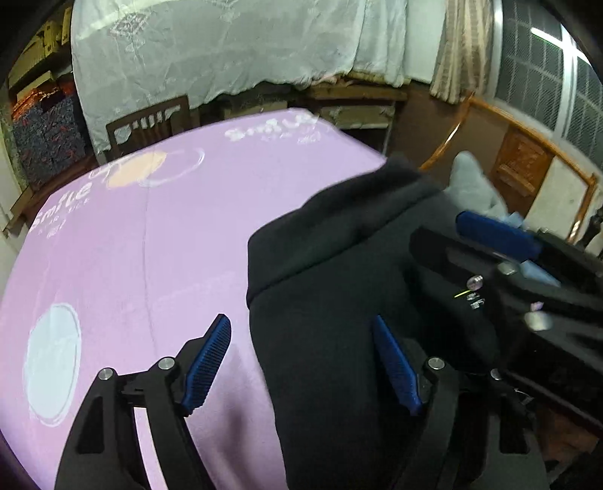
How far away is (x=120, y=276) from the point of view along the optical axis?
0.187 meters

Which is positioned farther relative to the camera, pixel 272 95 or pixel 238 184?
pixel 272 95

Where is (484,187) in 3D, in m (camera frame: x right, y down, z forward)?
(0.445, -0.164, 0.420)

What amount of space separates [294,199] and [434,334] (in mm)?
216

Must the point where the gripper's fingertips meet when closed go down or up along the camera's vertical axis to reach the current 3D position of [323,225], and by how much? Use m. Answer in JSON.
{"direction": "up", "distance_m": 0.051}

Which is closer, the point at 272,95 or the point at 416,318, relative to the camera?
the point at 416,318

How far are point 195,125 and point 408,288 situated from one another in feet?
4.039

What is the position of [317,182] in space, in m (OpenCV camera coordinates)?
(0.019, -0.095, 0.297)

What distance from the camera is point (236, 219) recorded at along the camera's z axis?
24.8 cm

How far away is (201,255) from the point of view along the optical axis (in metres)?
0.212

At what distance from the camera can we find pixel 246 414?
125 millimetres

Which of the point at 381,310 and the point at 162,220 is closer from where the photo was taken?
the point at 381,310

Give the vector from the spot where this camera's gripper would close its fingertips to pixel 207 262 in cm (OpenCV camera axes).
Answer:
(-9.0, -2.7, 7.6)

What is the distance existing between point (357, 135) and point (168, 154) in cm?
132.2

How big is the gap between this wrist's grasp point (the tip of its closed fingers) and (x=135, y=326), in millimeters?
147

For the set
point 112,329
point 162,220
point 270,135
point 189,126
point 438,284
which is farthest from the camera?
point 189,126

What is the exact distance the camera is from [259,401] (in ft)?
0.432

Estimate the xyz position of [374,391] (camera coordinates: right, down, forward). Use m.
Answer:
(0.031, 0.060, 0.085)

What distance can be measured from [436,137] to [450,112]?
0.200 meters

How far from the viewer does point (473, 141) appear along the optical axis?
887mm

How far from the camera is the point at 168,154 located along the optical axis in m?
0.396

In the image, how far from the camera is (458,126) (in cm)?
55.7

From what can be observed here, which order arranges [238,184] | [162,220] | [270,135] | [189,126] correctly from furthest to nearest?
[189,126], [270,135], [238,184], [162,220]

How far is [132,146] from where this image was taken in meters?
0.708

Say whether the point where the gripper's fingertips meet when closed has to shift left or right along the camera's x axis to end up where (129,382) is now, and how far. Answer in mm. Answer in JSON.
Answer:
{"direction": "left", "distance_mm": 62}

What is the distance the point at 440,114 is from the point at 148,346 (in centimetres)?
159.1

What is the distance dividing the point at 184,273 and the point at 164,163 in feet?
0.994
